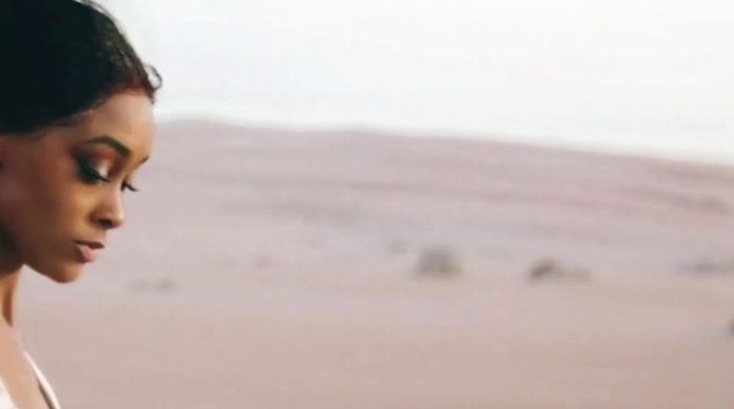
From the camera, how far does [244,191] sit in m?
30.7

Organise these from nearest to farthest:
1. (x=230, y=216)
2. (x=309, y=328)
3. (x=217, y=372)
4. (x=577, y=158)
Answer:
(x=217, y=372) → (x=309, y=328) → (x=230, y=216) → (x=577, y=158)

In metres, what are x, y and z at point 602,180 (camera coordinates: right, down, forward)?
(3.46, -0.35, 33.45)

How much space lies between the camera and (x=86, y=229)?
2.16 meters

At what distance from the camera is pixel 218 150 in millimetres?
34972

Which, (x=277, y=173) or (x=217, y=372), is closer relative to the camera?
(x=217, y=372)

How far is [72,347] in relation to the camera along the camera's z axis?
14239 millimetres

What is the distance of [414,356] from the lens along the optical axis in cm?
1464

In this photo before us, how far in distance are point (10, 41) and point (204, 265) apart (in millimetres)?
20190

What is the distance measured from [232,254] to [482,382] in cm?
1084

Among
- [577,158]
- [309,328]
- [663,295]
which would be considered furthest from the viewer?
[577,158]

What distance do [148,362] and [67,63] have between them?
11.6m

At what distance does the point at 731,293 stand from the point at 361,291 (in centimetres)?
376

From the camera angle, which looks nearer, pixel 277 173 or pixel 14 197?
pixel 14 197

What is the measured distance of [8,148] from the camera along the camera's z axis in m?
2.18

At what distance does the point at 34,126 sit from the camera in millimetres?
2171

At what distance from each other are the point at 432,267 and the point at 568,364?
21.5ft

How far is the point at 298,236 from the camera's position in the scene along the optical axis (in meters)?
26.7

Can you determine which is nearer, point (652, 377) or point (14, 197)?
point (14, 197)

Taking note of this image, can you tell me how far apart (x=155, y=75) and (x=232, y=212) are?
2634cm

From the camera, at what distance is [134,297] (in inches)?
704

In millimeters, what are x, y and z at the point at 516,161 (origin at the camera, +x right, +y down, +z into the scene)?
(2294, -656, 35023)

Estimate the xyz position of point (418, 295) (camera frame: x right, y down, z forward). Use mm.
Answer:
(426, 756, 18672)
